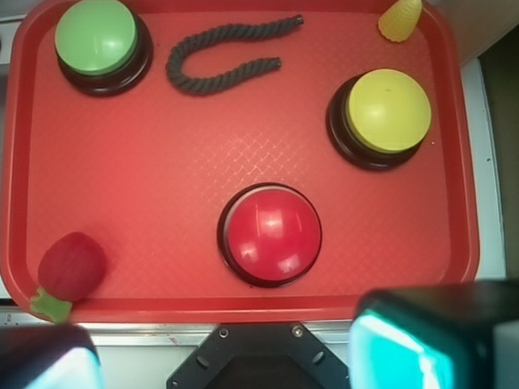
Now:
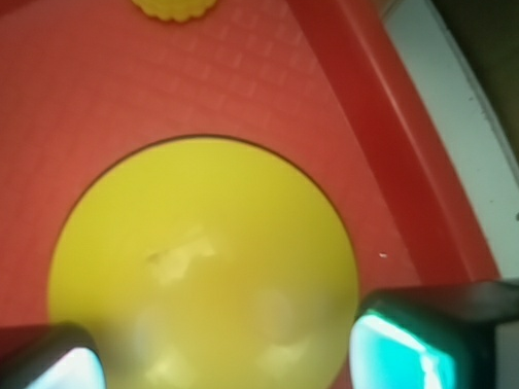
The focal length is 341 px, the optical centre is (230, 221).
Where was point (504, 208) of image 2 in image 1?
[482, 153]
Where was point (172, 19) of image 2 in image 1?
[389, 39]
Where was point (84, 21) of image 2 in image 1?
[359, 27]
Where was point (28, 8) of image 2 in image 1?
[341, 13]
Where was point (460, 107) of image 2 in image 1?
[478, 111]
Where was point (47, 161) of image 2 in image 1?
[333, 65]
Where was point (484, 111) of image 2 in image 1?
[487, 117]
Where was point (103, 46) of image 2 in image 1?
[363, 38]
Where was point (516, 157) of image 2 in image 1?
[494, 138]
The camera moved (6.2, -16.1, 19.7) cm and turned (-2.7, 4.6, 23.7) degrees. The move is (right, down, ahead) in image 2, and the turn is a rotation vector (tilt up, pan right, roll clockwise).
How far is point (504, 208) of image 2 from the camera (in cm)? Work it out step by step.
Same point in image 1: (482, 153)
Lens distortion: too large to triangulate
Depth ~ 12.2 cm
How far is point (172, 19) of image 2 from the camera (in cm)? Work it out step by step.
Same point in image 1: (389, 39)
Lens distortion: too large to triangulate
Depth ~ 11.4 cm
